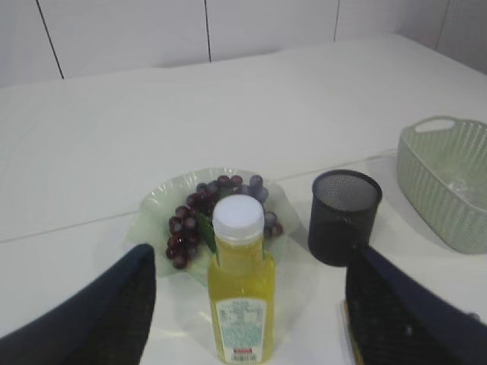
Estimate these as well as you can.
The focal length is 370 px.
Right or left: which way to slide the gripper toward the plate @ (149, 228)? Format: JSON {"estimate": "left"}
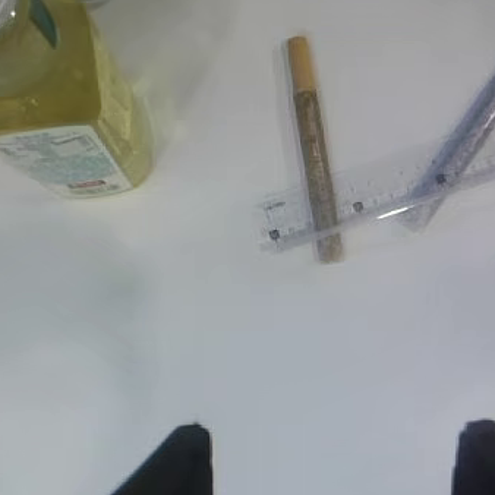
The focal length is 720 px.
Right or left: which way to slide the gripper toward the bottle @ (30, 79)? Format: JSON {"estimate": "left"}
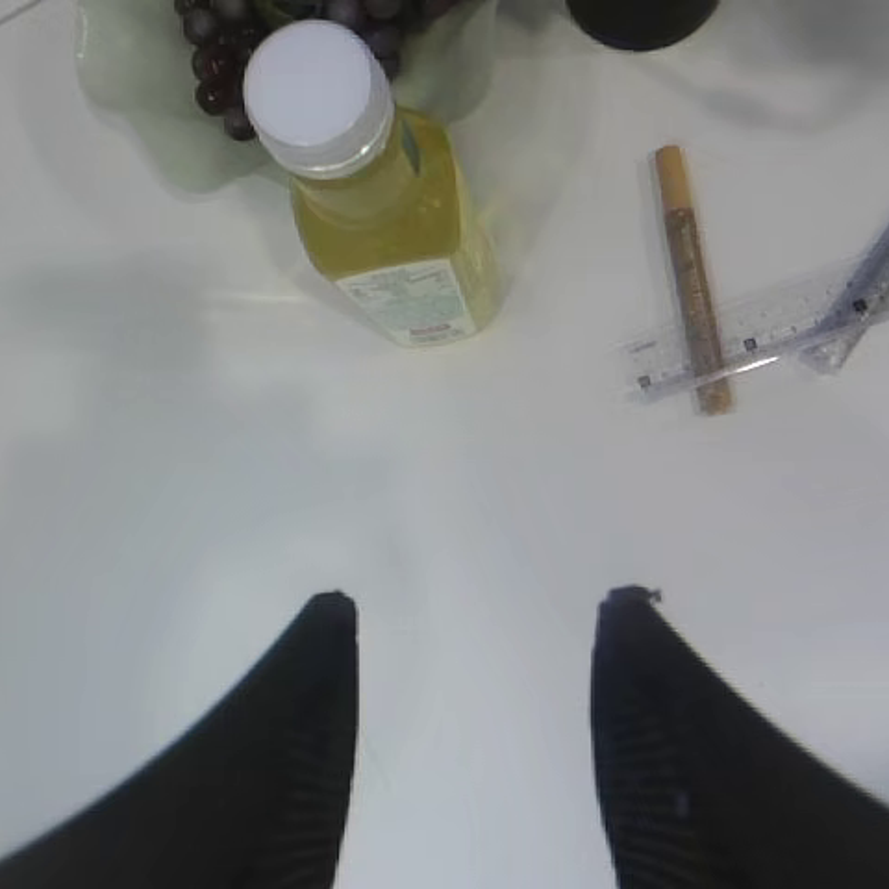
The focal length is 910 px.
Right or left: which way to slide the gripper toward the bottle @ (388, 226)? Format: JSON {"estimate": "left"}
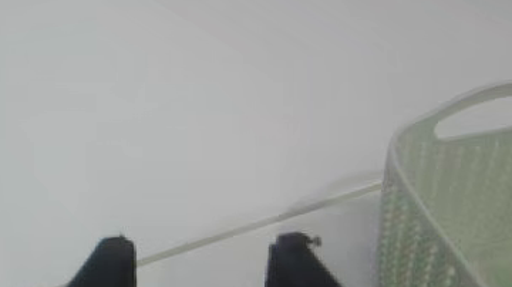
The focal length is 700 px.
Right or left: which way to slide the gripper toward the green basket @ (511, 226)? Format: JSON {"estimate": "right"}
